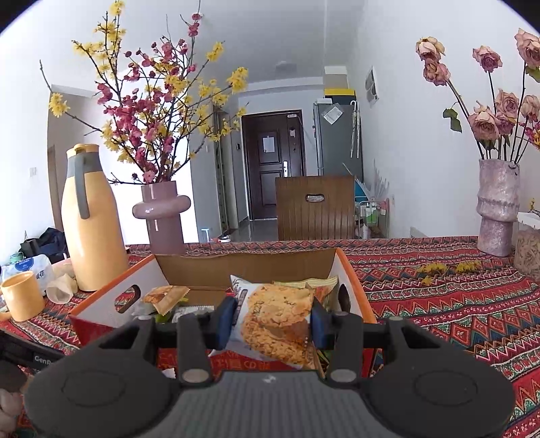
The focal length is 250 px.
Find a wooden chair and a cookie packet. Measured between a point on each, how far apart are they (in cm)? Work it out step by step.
Wooden chair: pixel (316, 207), depth: about 119.5 cm
Cookie packet: pixel (275, 323), depth: about 11.5 cm
Offset across the image: about 30.2 cm
Depth offset = 119.5 - 11.5 = 108.0 cm
Total distance = sqrt(offset across the image^2 + depth offset^2) = sqrt(30.2^2 + 108.0^2) = 112.1 cm
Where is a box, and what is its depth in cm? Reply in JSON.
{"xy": [141, 286], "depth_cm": 36.3}
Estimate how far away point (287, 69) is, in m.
3.35
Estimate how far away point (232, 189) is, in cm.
388.7
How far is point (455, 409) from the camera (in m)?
0.03
